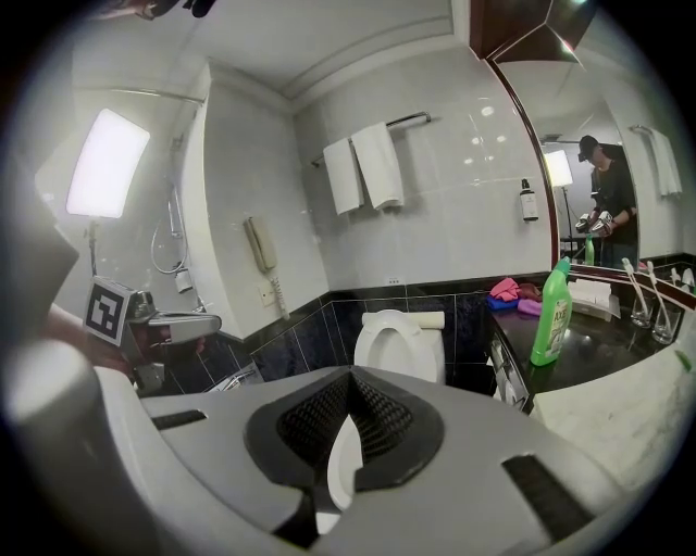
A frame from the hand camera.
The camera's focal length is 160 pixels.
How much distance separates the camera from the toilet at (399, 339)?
62.6 cm
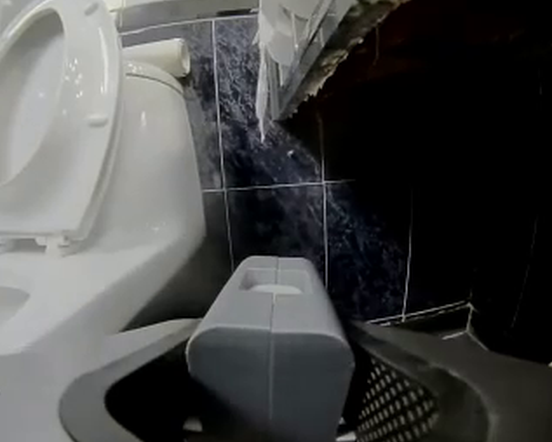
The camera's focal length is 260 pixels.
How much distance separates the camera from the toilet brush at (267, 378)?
8.2 cm
